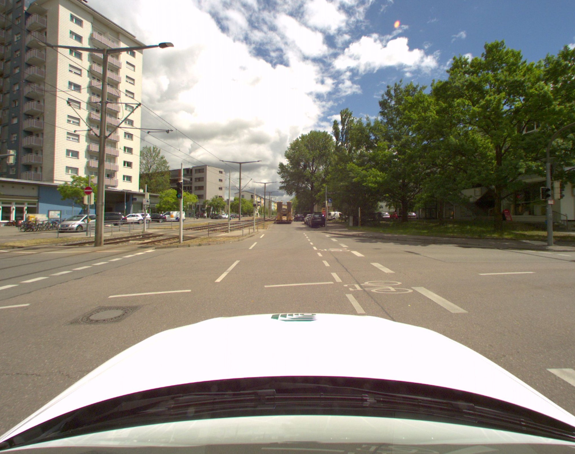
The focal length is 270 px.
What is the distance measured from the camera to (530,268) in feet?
24.3

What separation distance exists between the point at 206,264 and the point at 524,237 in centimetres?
1732

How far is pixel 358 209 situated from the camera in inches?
1158

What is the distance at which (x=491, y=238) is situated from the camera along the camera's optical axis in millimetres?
15769

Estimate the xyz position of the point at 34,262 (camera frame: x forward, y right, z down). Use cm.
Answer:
(905, -817, 113)

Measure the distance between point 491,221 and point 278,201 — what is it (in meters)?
27.1

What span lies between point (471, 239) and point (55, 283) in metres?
17.9

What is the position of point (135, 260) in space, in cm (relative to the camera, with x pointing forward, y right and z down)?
(960, -521, 112)

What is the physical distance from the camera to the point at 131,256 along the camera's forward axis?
10.4 metres

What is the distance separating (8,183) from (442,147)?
49.0 metres

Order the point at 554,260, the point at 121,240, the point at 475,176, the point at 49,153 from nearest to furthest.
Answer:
1. the point at 554,260
2. the point at 475,176
3. the point at 121,240
4. the point at 49,153

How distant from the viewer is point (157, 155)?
7558cm

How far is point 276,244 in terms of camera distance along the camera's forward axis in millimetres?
14051

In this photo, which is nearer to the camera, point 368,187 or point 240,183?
point 368,187

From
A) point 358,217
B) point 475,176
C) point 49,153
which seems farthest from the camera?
point 49,153

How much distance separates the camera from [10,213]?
40.5 metres

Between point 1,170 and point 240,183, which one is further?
point 1,170

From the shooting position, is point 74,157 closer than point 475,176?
No

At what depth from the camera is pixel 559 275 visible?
21.1ft

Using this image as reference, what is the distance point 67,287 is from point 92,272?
171 centimetres

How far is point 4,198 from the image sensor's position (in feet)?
116

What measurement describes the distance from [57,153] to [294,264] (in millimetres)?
51350

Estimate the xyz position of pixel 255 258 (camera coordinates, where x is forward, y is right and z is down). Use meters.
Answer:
(9.78, -1.11, 1.08)
